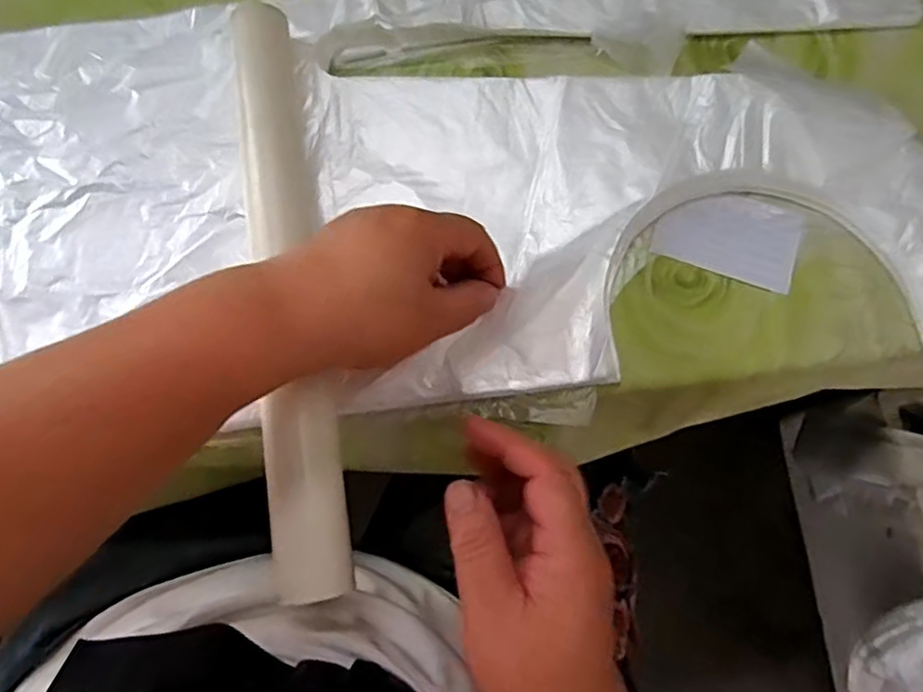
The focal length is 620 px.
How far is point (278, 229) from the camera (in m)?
0.353
